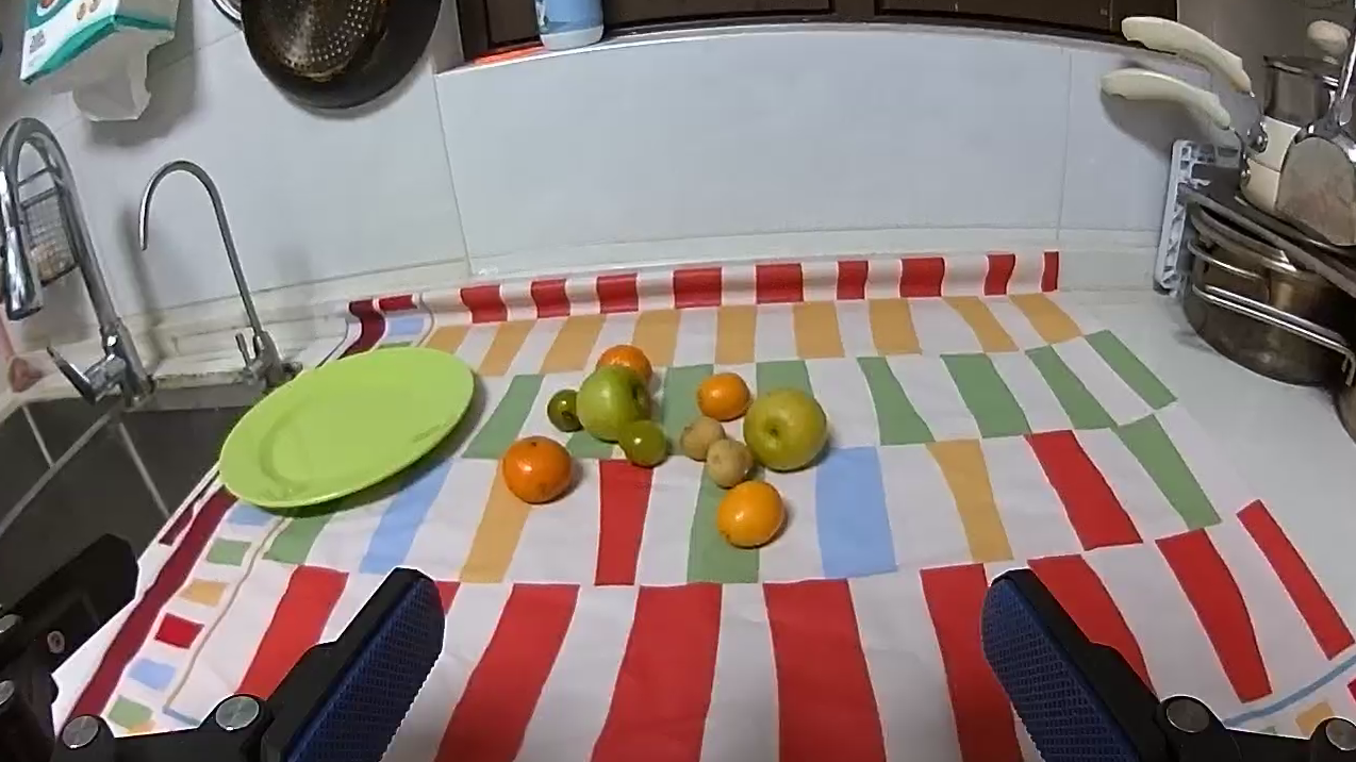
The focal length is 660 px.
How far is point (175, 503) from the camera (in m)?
0.410
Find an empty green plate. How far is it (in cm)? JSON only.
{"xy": [349, 426], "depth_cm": 46.4}
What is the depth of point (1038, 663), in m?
0.082
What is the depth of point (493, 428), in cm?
45.9
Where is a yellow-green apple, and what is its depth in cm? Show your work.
Position in the image: (786, 429)
Opposite edges: (763, 393), (809, 466)
Size in pixels = sqrt((809 - 763)^2 + (466 - 393)^2) = 86 px
Actual size: about 5.1 cm
Distance from the camera = focal length * actual size / size in pixels = 660 * 5.1 / 86 = 39.1 cm
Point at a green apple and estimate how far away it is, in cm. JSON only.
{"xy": [615, 402], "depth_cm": 41.2}
